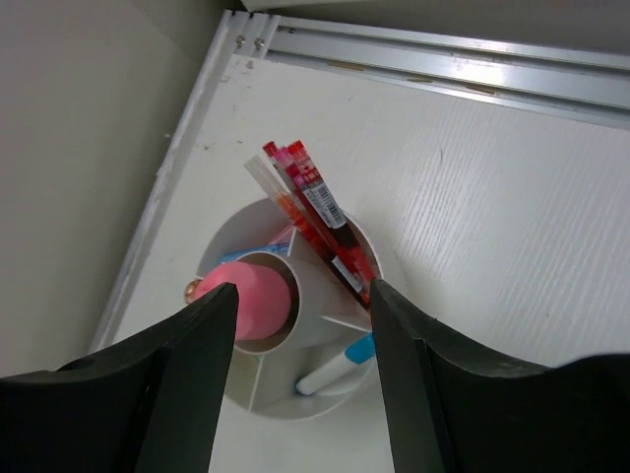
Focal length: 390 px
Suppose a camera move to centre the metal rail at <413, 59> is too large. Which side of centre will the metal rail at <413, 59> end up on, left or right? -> left
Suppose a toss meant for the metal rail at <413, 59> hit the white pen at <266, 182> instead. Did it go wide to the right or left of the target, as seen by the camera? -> left
